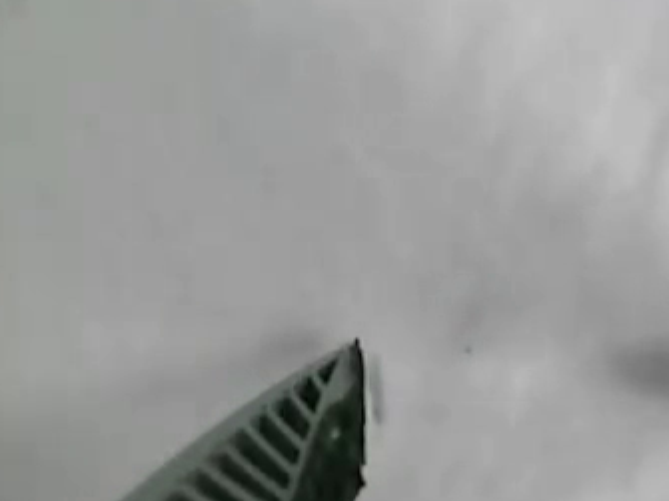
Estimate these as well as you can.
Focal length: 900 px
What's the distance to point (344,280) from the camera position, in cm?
12.9 cm.
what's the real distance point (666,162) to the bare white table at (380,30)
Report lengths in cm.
4.3 cm.
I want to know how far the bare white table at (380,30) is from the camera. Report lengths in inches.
4.8 in.
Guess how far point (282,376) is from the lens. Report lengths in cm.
13.4 cm.
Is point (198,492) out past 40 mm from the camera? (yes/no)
Yes.
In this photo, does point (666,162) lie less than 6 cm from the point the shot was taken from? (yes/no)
No.
